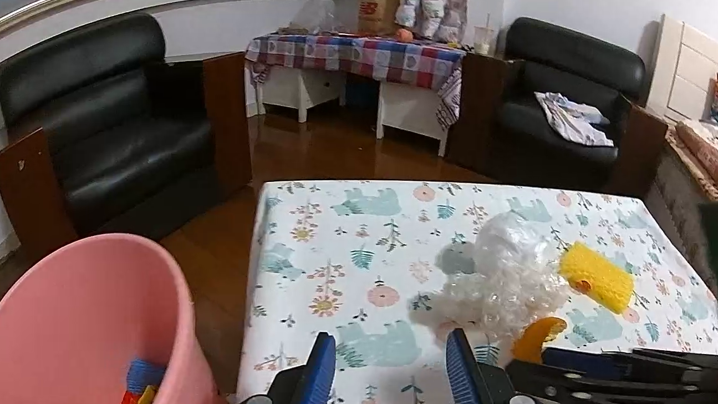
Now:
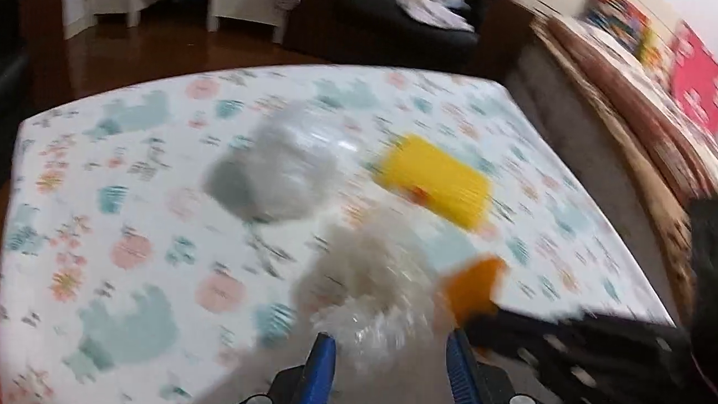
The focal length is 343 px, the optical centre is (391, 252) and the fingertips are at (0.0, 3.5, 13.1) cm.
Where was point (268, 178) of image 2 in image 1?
[489, 260]
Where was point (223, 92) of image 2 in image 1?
[440, 199]
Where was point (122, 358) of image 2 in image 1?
[375, 362]
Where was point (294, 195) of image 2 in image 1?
[507, 274]
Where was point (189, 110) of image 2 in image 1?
[416, 208]
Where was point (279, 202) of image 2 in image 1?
[497, 277]
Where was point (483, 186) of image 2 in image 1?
[628, 282]
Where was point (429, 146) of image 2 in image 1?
[589, 251]
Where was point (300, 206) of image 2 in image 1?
[511, 282]
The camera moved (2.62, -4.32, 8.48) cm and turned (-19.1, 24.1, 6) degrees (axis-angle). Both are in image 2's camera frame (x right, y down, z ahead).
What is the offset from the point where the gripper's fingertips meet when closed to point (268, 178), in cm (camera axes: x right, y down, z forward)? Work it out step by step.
Same point in image 1: (489, 260)
Lens distortion: too large to triangulate
Depth ≈ 16.5 cm
Right of the camera ≈ -6.3 cm
Down from the camera ≈ -3.8 cm
From the fingertips = (right, down, depth) − fingertips = (-6.3, -3.8, 16.5) − (0.0, 3.5, 13.1) = (-6.3, -7.3, 3.4) cm
Between the fingers? no
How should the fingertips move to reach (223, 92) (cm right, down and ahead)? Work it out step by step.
Same point in image 1: (440, 199)
Lens distortion: too large to triangulate
Depth ≈ 22.2 cm
Right of the camera ≈ -13.0 cm
Down from the camera ≈ -12.4 cm
From the fingertips = (right, down, depth) − fingertips = (-13.0, -12.4, 22.2) − (0.0, 3.5, 13.1) = (-13.0, -15.9, 9.1) cm
Between the fingers? no
